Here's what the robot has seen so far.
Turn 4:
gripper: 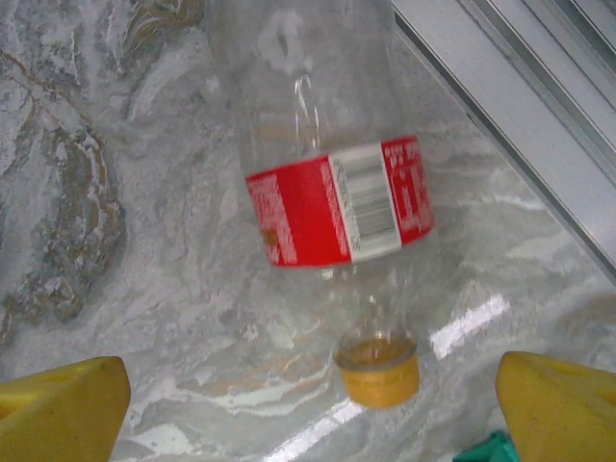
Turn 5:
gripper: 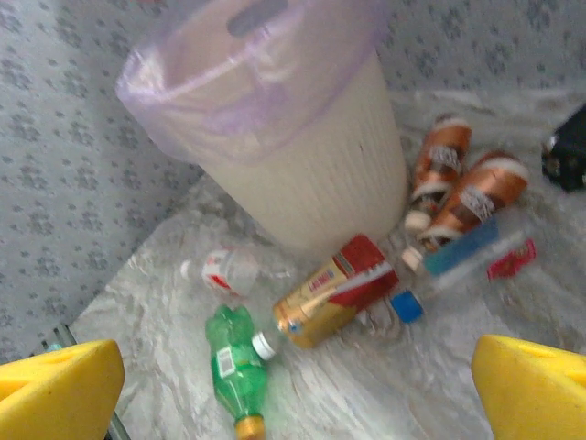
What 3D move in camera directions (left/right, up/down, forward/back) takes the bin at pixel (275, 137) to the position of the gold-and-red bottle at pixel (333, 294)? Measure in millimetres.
right 60 millimeters, down 154 millimeters, forward 71 millimeters
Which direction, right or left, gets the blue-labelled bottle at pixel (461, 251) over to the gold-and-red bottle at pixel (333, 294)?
left
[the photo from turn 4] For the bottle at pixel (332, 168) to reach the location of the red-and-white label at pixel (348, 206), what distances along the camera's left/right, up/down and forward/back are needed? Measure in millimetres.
right 4 millimeters, down 10 millimeters, forward 1 millimeter
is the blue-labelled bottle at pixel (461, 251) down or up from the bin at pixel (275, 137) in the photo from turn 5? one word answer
down
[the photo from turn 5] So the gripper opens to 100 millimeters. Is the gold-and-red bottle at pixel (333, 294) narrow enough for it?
yes
